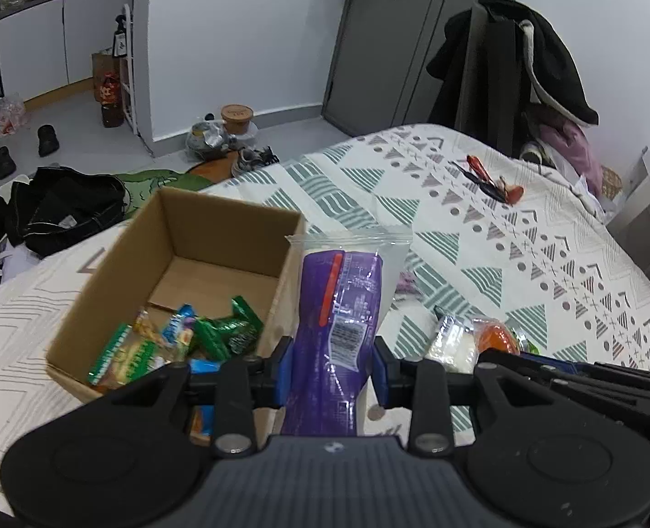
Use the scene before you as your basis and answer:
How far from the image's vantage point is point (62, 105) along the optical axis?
1.504 metres

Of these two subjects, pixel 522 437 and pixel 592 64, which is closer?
pixel 522 437

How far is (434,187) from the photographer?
0.551m

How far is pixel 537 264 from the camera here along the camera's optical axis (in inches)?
18.48

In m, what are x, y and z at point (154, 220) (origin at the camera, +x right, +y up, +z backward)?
(-0.173, 0.044, -0.311)

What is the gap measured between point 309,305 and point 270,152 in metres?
1.125

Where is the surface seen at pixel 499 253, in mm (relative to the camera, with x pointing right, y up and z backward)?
(263, 15, -466)

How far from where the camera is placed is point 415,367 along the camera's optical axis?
99 millimetres

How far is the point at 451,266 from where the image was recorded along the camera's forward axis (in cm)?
43.3

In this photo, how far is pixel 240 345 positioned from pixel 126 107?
5.232ft

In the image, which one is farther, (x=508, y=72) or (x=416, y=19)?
(x=416, y=19)

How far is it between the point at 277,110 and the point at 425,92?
0.727m

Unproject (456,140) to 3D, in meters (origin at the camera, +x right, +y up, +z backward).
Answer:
(0.298, 0.280, -0.693)

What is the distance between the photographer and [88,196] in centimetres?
81.3

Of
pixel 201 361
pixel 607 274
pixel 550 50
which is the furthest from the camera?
pixel 550 50

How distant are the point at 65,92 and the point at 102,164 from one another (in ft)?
3.751

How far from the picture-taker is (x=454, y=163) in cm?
63.0

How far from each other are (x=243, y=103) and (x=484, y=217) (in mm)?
1279

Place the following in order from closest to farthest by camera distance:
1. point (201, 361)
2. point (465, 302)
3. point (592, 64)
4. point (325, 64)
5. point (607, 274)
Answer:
point (201, 361) < point (465, 302) < point (607, 274) < point (592, 64) < point (325, 64)

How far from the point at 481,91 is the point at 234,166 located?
35.15 inches

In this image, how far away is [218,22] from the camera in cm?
103.0

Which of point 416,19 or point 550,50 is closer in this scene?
point 550,50

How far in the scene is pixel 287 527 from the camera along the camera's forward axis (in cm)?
4.0
